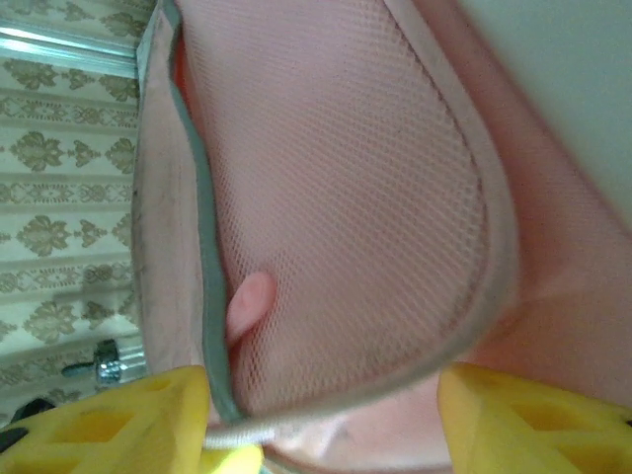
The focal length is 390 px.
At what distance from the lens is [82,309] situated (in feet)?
2.124

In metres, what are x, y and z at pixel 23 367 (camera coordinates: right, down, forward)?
(-0.459, 0.204, 0.592)

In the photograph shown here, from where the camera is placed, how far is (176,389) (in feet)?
0.254

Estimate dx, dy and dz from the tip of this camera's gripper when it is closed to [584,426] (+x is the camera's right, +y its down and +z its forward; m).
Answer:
(0.043, -0.004, -0.029)

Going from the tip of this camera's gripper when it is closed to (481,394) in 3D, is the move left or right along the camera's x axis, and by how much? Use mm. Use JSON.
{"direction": "right", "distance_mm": 30}

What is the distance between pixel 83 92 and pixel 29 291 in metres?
0.358

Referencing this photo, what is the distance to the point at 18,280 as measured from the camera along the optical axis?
1.970 ft

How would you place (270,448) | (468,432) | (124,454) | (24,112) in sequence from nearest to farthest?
(124,454), (468,432), (270,448), (24,112)

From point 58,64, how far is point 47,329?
0.450 metres

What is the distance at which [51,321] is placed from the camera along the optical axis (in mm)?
620

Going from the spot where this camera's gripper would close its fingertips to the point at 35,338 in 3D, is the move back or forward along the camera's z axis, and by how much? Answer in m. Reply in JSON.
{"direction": "forward", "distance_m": 0.511}

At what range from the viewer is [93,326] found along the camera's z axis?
2.146 feet

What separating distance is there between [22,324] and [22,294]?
0.046 meters

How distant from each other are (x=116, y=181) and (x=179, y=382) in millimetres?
722

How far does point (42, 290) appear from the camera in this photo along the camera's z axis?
618 mm

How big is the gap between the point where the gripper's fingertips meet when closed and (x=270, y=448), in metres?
0.069

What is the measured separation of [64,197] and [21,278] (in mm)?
146

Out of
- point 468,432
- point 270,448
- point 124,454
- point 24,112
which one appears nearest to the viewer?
point 124,454

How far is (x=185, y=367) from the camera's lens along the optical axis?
0.286 feet

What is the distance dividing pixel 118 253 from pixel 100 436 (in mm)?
697

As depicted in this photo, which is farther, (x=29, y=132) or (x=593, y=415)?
(x=29, y=132)

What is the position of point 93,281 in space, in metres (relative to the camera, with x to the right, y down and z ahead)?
(-0.390, 0.078, 0.662)

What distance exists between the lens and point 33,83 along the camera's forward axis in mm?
641

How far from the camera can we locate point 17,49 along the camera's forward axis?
62.0cm

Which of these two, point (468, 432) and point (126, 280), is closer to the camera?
point (468, 432)

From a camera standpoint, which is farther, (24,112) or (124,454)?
(24,112)

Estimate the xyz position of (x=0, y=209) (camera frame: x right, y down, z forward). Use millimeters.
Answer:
(-500, -42, 598)
